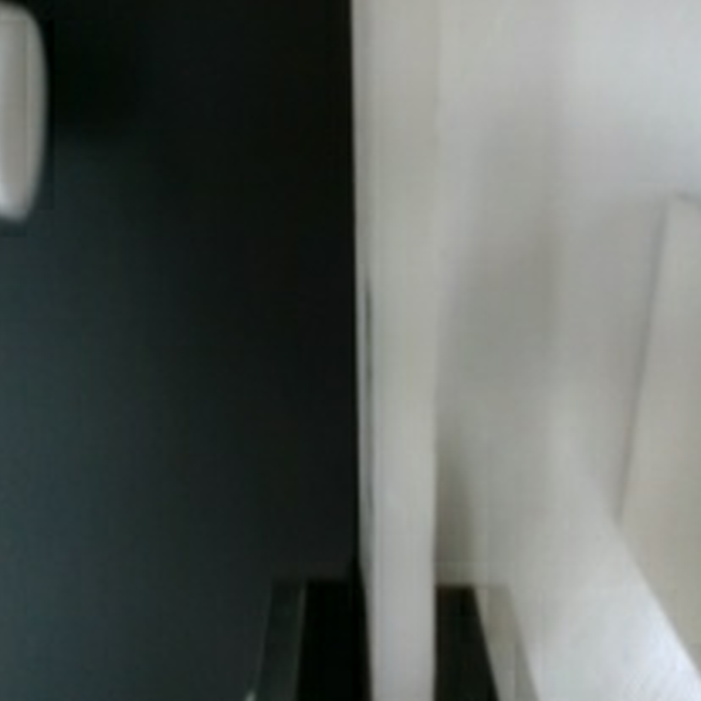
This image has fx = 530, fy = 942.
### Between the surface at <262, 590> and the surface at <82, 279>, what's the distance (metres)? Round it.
About 0.06 m.

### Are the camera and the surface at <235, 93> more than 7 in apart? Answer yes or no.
No.

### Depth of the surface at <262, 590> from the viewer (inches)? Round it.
About 5 in.

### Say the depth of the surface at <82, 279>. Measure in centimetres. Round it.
About 11 cm.

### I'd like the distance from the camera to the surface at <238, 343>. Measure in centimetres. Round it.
About 12 cm.

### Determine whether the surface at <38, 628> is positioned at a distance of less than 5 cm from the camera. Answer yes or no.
No.

